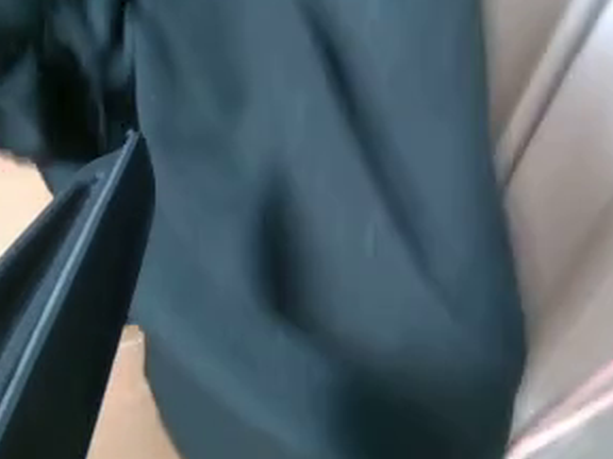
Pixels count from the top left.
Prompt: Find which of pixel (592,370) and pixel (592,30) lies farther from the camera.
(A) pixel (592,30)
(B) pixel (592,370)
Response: (B)

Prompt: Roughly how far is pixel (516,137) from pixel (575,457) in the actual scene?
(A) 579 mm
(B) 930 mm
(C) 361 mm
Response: (A)

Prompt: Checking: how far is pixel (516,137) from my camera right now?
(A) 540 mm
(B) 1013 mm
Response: (B)

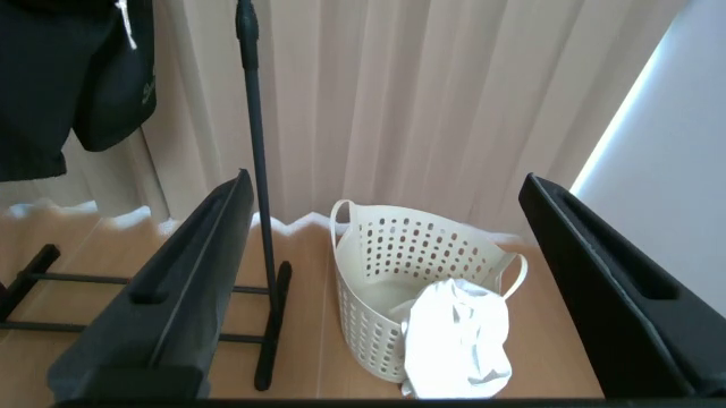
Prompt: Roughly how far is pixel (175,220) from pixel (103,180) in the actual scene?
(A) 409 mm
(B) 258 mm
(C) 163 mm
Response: (B)

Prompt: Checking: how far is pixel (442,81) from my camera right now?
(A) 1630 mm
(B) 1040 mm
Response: (B)

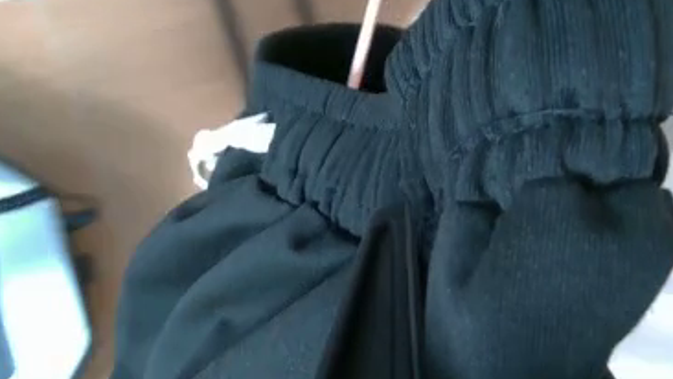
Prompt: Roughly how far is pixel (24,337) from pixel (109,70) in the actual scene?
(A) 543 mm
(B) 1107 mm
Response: (A)

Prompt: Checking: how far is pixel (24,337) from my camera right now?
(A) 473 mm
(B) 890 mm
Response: (B)

